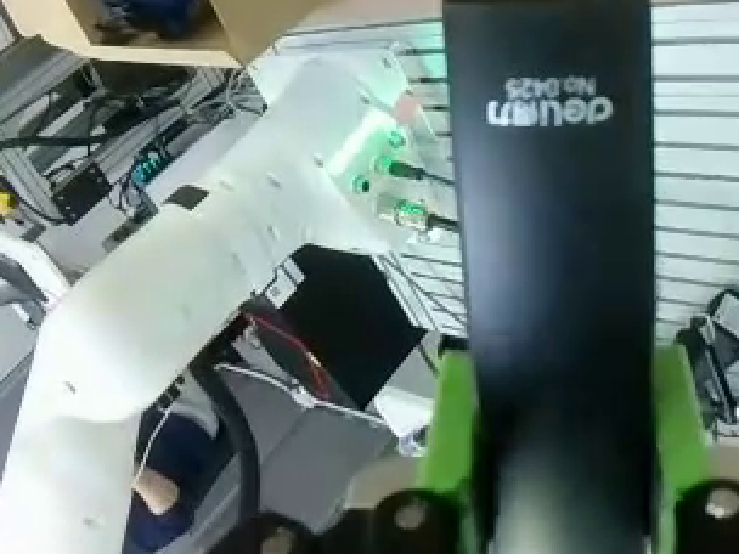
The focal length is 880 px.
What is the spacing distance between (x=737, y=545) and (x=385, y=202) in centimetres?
70.4

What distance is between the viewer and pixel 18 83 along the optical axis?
2205mm

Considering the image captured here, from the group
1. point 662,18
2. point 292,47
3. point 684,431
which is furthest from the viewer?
point 292,47

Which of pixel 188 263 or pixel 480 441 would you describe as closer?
pixel 480 441

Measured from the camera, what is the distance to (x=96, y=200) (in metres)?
2.303

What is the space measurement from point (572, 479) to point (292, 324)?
210.4 cm

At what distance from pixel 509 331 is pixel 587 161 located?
0.094ft

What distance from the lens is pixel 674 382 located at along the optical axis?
0.138 m

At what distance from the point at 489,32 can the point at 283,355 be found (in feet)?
7.718

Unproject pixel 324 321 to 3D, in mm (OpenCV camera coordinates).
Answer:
(-118, 117, 2261)

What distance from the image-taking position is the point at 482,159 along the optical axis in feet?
0.395

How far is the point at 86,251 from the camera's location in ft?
8.311

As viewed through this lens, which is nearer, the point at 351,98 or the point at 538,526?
the point at 538,526

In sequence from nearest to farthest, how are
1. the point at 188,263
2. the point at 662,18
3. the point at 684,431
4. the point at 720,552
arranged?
the point at 720,552 < the point at 684,431 < the point at 662,18 < the point at 188,263

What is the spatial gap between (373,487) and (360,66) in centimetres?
67.8

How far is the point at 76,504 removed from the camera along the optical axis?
0.646 metres

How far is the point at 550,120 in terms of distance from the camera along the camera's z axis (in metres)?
0.117

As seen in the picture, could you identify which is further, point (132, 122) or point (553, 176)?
point (132, 122)

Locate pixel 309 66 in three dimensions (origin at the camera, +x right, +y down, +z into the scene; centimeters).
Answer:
(-5.9, -19.7, 80.8)

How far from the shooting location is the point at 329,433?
3.856 metres

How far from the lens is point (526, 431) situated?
136 millimetres

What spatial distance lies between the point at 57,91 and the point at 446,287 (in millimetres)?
1724

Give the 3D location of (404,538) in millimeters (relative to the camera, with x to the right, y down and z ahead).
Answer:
(4, 36, 117)
